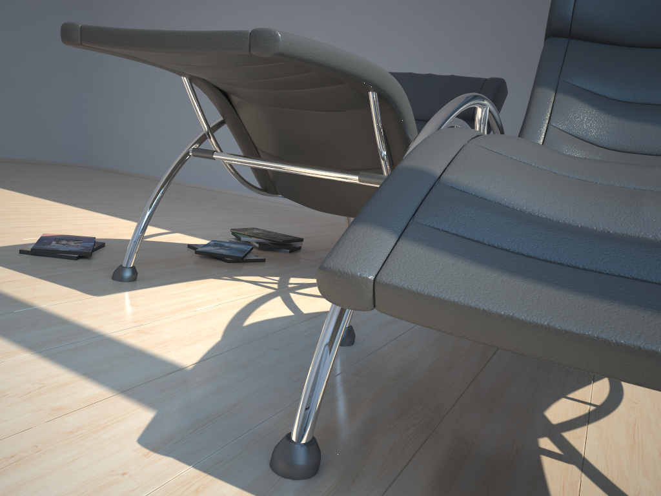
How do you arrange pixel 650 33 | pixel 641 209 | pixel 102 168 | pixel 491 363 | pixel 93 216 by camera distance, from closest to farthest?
pixel 641 209, pixel 491 363, pixel 650 33, pixel 93 216, pixel 102 168

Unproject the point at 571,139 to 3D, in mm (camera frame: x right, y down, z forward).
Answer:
(720, -323, 1710)

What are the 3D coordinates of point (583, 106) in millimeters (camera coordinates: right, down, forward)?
(777, -436, 1759)

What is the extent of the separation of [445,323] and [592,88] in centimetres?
154

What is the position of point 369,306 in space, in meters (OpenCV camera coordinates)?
(0.04, 0.06, 0.61)

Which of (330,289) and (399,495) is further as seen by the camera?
(399,495)

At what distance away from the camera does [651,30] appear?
1.85m

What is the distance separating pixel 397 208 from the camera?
27.9 inches

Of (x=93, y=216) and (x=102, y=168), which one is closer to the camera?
(x=93, y=216)

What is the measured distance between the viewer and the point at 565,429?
3.70 ft

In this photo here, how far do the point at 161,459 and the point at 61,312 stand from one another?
73 cm

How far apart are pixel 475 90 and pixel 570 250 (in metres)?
2.23

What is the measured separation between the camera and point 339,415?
1050mm

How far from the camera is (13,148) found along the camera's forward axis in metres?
5.70

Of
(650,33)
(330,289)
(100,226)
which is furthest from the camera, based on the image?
(100,226)

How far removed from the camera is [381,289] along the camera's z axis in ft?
1.94

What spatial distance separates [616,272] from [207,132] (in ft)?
5.09

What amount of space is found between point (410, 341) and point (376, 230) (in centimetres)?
96

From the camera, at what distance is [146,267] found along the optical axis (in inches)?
78.8

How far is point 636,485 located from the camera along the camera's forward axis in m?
0.94

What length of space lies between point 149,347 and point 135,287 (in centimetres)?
52

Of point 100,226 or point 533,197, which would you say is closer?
point 533,197

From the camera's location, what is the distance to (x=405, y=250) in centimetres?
64
